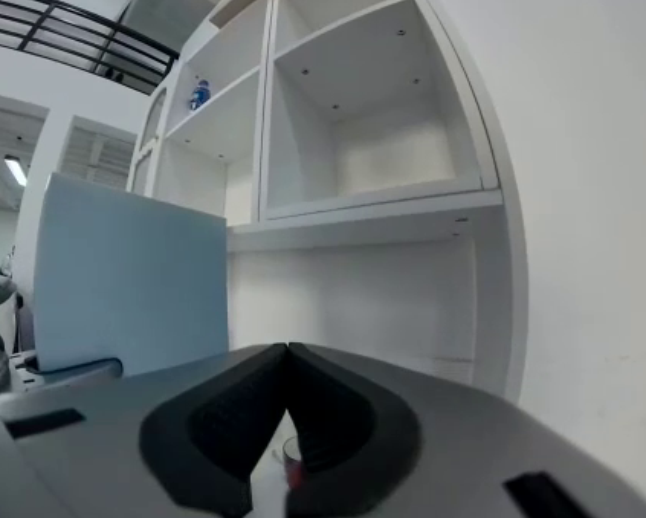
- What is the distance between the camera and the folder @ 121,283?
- The depth is 18.8 cm.
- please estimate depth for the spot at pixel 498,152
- Looks like 17.4 cm.
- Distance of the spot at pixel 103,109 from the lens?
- Looks like 117.8 cm.
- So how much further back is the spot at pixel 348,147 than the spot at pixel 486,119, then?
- It's 32.8 cm farther away.
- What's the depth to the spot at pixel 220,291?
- 29.8 cm from the camera.
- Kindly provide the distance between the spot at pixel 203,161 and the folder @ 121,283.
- My estimate is 58.2 cm.
